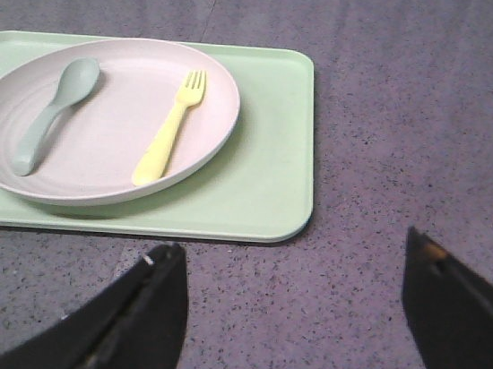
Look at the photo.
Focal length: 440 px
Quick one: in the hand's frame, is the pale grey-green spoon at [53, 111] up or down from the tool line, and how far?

down: 34 millimetres

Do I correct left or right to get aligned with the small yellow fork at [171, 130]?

left

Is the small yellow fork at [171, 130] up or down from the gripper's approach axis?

down

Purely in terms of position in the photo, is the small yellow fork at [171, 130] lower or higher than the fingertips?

higher

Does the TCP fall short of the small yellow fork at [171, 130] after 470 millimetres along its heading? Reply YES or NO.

NO

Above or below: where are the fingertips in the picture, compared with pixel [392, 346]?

above

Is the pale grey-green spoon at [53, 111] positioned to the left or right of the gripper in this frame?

left

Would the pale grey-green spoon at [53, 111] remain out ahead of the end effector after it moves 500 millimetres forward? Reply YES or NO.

NO

